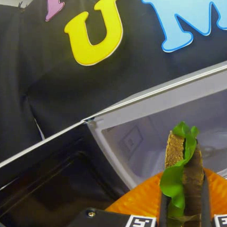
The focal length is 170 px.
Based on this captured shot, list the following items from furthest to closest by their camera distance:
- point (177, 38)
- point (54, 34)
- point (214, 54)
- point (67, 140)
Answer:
point (54, 34)
point (177, 38)
point (214, 54)
point (67, 140)

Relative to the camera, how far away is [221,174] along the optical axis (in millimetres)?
249

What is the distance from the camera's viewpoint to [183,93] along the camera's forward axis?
0.686ft

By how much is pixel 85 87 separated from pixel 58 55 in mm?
245

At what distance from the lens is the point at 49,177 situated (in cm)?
19.9

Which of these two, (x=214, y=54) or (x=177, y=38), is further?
(x=177, y=38)

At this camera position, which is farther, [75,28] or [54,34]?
[54,34]

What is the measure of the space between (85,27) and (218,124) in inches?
26.60

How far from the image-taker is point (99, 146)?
0.295 metres

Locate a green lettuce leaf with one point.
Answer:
(176,178)

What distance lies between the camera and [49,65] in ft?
2.682

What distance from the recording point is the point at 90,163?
26.9 centimetres

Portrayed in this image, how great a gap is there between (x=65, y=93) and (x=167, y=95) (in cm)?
65.7

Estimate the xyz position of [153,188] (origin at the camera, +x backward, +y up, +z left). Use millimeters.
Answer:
(-106, -58, -23)

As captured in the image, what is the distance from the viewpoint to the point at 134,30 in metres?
0.548

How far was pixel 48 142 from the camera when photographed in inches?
8.45

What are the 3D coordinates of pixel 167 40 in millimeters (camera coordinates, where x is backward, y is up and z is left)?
(-494, 272, -158)

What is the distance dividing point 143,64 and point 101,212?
0.559 meters
